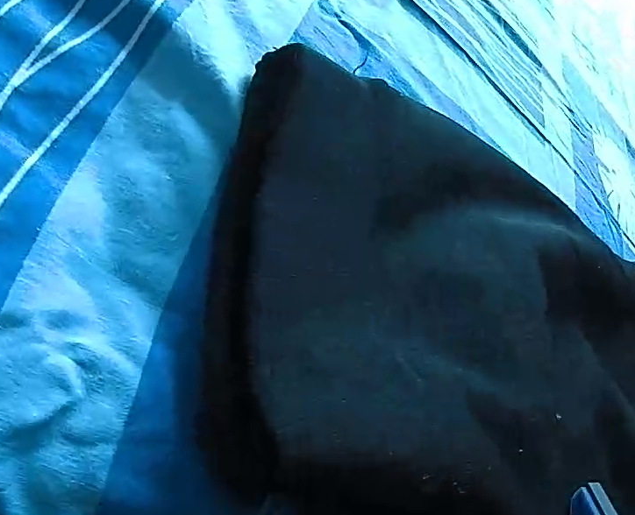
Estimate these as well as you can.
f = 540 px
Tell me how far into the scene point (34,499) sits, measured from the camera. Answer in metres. Depth: 0.104 m.
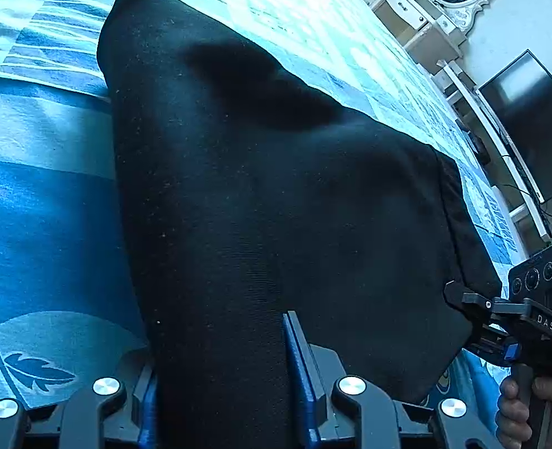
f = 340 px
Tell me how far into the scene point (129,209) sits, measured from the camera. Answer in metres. Depth: 0.105 m.
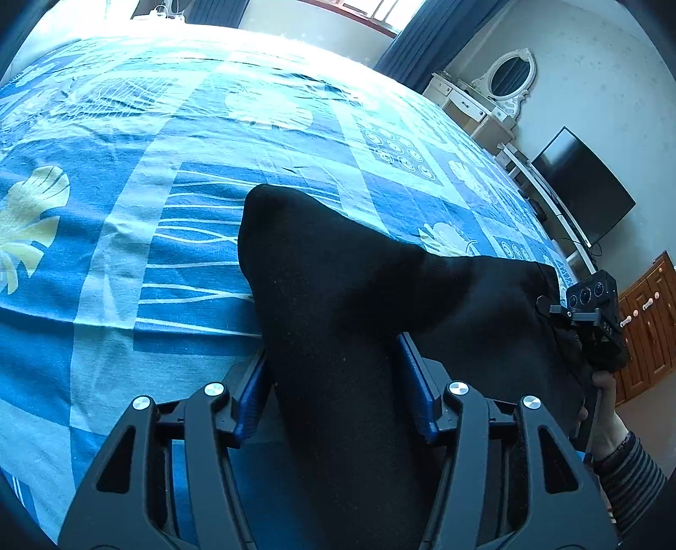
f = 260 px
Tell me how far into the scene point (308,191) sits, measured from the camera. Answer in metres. Depth: 0.214 m.
